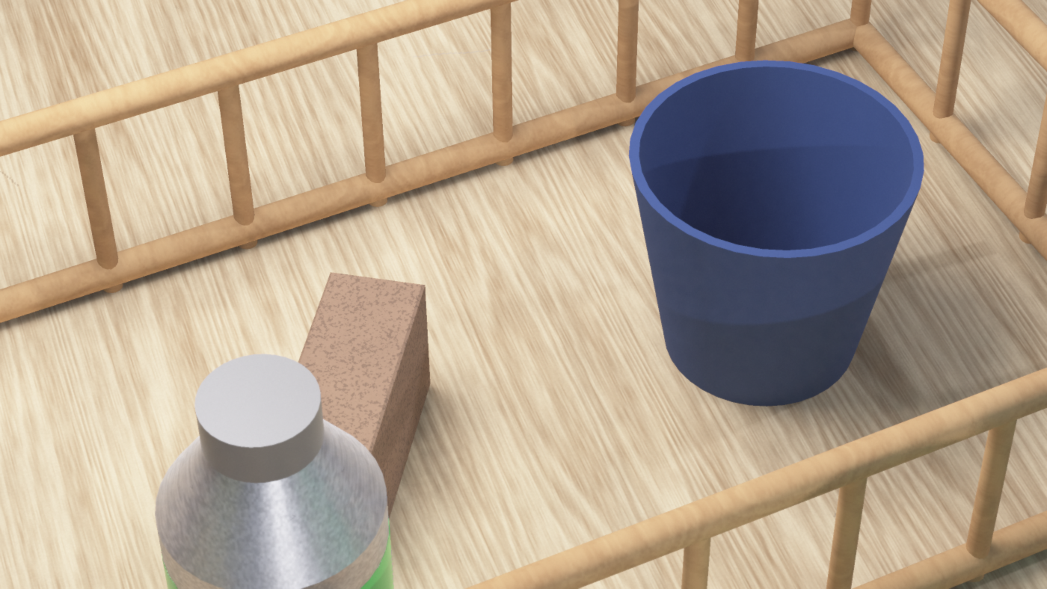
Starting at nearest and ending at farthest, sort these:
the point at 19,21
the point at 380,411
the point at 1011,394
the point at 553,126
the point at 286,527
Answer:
the point at 286,527
the point at 1011,394
the point at 380,411
the point at 553,126
the point at 19,21

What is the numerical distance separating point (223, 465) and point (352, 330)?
0.13 meters

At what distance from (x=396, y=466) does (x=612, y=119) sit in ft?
0.57

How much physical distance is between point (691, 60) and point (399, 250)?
5.47 inches

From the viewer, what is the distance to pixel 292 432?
56.0 cm

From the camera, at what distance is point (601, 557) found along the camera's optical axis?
0.59 meters

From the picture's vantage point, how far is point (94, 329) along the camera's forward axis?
75.7 centimetres

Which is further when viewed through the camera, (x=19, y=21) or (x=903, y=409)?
(x=19, y=21)

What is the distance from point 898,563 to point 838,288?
0.267 ft

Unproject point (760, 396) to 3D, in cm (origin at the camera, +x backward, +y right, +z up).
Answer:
(-72.7, 7.2, -3.1)

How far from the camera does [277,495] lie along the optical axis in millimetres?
569

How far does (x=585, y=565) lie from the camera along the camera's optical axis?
1.938 feet

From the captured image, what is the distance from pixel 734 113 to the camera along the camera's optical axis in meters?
0.73

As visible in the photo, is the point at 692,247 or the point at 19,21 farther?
the point at 19,21

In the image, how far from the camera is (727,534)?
0.70m

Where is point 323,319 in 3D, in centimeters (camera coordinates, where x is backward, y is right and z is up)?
(-69.6, -5.9, -0.7)

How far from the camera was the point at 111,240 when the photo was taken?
75.3cm
